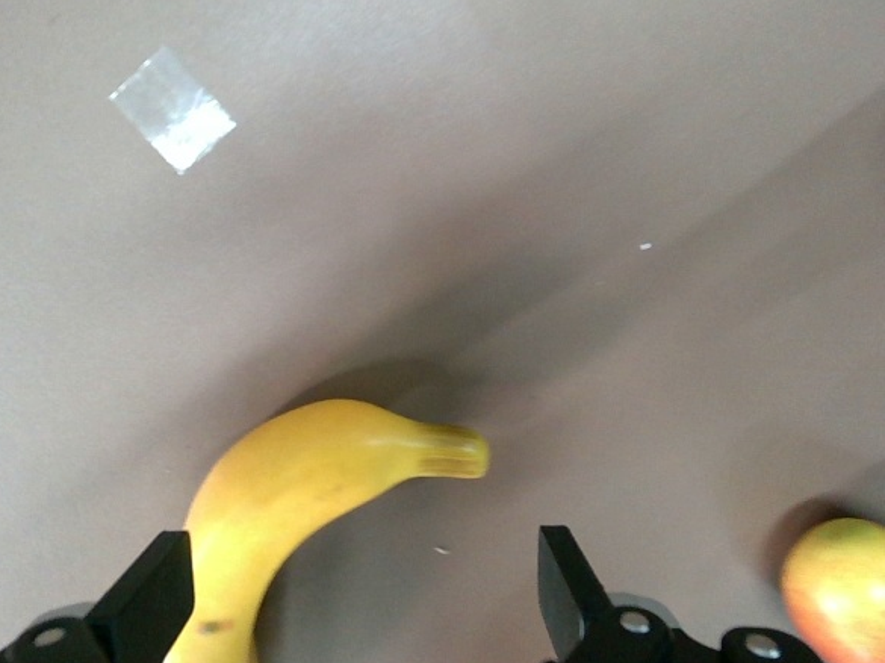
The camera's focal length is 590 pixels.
In a 1x2 grid whose cells are indexed by increasing x, which cell contains the apple at (832,574), column 0 or column 1?
Column 1.
Would shifting the apple at (832,574) to the right, in the camera's view, reduce its clearance from the banana at (321,457)?
No.
